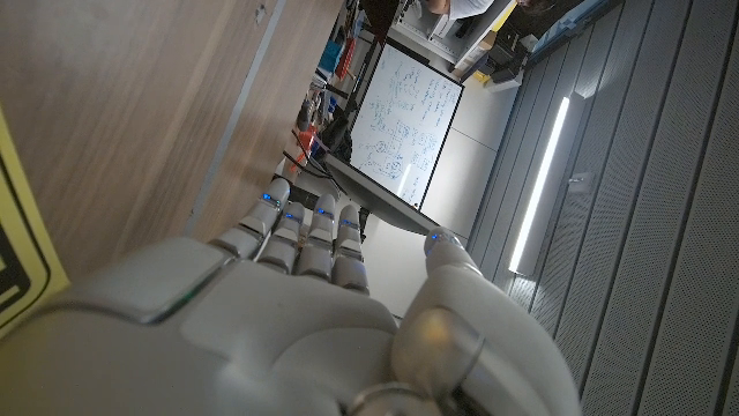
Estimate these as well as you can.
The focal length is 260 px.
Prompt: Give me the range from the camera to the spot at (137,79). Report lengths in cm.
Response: 14.1cm.

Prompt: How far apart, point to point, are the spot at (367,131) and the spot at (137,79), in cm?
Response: 193.3cm.

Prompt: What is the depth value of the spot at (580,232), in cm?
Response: 153.0cm.

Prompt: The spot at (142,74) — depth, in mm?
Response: 144mm.

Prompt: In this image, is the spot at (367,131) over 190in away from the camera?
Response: No.

